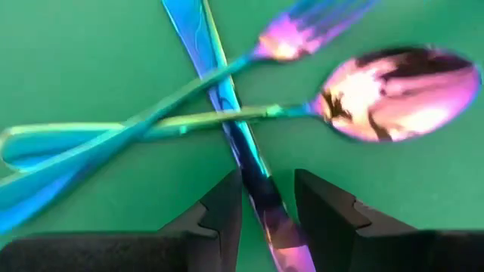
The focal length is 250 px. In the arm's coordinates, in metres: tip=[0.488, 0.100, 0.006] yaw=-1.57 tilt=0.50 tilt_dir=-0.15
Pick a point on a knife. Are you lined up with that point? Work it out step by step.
Knife: pixel (260, 181)
Spot straight below the gripper: (267, 178)
Gap right in the picture ~ -0.004 m
Gap up in the picture ~ -0.002 m
Picture right, in the arm's axes = (cos(yaw), sin(yaw)) = (cos(-1.57), sin(-1.57)) = (0.001, -1.000)
Picture up, in the arm's axes = (-sin(yaw), cos(yaw)) = (1.000, 0.001)
Move = gap right * picture right + gap up * picture up = -0.004 * (0.001, -1.000) + (-0.002) * (1.000, 0.001) = (-0.002, 0.004) m
Goal = tip + move = (0.488, 0.100) + (-0.002, 0.004) = (0.486, 0.104) m
Length of the move = sqrt((-0.002)**2 + 0.004**2) = 0.004 m
Lined up (within 0.02 m)? 0.004 < 0.02, so yes
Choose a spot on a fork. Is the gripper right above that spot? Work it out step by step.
Fork: pixel (303, 30)
Spot straight below the gripper: (267, 178)
Gap right in the picture ~ 0.016 m
Gap up in the picture ~ 0.068 m
Picture right, in the arm's axes = (cos(yaw), sin(yaw)) = (cos(-1.57), sin(-1.57)) = (0.001, -1.000)
Picture up, in the arm's axes = (-sin(yaw), cos(yaw)) = (1.000, 0.001)
Move = gap right * picture right + gap up * picture up = 0.016 * (0.001, -1.000) + 0.068 * (1.000, 0.001) = (0.068, -0.016) m
Goal = tip + move = (0.488, 0.100) + (0.068, -0.016) = (0.556, 0.084) m
Length of the move = sqrt(0.068**2 + (-0.016)**2) = 0.070 m
Lined up (within 0.02 m)? 0.070 >= 0.02, so no
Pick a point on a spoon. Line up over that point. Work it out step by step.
Spoon: pixel (400, 83)
Spot straight below the gripper: (267, 178)
Gap right in the picture ~ 0.053 m
Gap up in the picture ~ 0.039 m
Picture right, in the arm's axes = (cos(yaw), sin(yaw)) = (cos(-1.57), sin(-1.57)) = (0.001, -1.000)
Picture up, in the arm's axes = (-sin(yaw), cos(yaw)) = (1.000, 0.001)
Move = gap right * picture right + gap up * picture up = 0.053 * (0.001, -1.000) + 0.039 * (1.000, 0.001) = (0.039, -0.053) m
Goal = tip + move = (0.488, 0.100) + (0.039, -0.053) = (0.527, 0.047) m
Length of the move = sqrt(0.039**2 + (-0.053)**2) = 0.066 m
Already lined up (within 0.02 m)? 0.066 >= 0.02, so no
